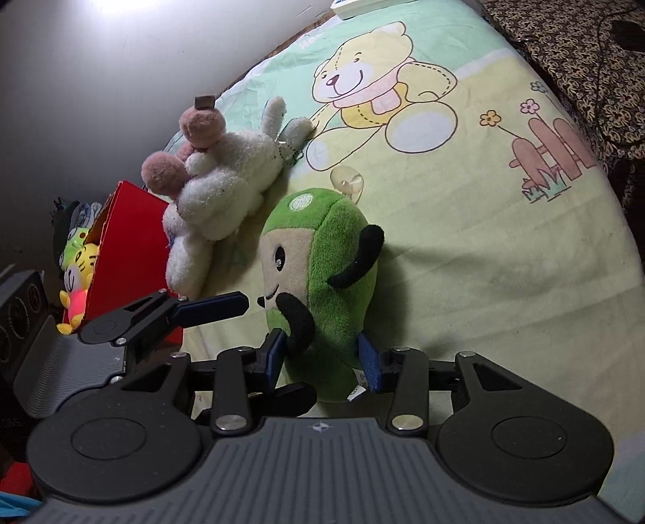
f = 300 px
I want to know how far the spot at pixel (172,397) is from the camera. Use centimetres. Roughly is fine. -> Around 6 centimetres.
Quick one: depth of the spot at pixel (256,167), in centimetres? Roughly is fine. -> Around 28 centimetres.
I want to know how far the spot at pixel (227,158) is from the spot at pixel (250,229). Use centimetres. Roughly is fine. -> Around 8 centimetres.
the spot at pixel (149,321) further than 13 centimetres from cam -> Yes.
